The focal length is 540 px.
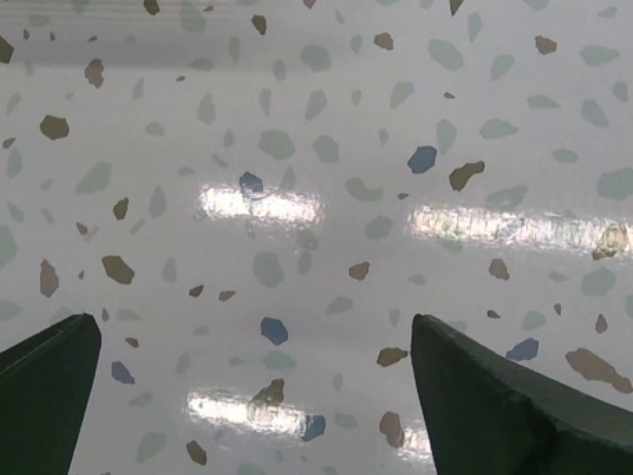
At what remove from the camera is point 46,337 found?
11.9cm

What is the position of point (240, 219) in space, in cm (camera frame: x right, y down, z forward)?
(-4.0, -0.9, 28.3)

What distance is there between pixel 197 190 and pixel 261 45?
86mm

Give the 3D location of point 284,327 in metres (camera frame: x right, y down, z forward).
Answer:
(-0.017, 0.046, 0.275)

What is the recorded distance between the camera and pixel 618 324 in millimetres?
257

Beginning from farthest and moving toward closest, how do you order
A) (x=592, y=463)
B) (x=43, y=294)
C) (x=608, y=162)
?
(x=43, y=294), (x=608, y=162), (x=592, y=463)

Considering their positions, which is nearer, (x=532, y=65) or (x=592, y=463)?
(x=592, y=463)

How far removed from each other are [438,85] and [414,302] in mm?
110

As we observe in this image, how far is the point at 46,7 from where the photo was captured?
0.308 meters

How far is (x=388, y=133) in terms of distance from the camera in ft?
0.911

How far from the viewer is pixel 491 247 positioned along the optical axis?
10.51 inches

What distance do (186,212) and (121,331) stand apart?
73 millimetres

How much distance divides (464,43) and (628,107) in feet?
0.272

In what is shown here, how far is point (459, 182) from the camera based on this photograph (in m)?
0.272

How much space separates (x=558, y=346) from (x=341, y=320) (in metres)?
0.103

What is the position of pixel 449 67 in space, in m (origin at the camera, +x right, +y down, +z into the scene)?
(0.067, -0.086, 0.277)

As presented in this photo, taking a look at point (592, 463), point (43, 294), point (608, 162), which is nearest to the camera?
point (592, 463)

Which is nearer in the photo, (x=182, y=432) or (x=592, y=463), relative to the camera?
(x=592, y=463)

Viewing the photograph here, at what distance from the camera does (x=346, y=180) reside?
0.913 feet

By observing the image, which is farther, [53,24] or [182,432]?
[53,24]

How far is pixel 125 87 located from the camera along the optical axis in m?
0.297

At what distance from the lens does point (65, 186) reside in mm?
297

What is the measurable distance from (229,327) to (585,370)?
0.564 feet
